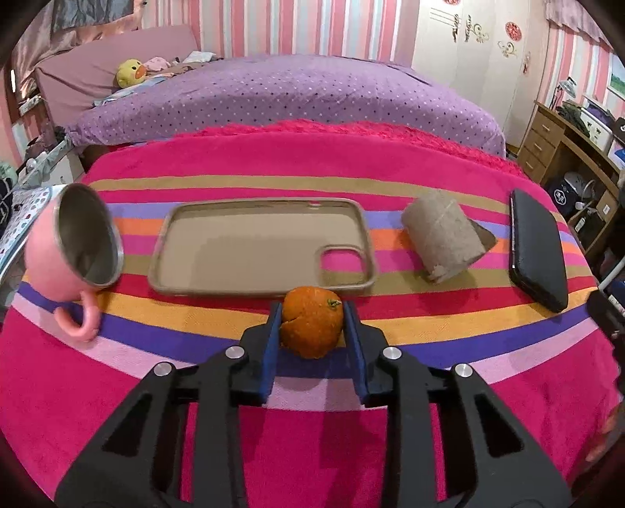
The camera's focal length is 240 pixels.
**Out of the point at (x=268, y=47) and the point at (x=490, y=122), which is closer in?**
point at (x=490, y=122)

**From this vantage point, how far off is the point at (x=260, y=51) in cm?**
189.8

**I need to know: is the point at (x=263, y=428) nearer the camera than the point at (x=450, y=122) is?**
yes

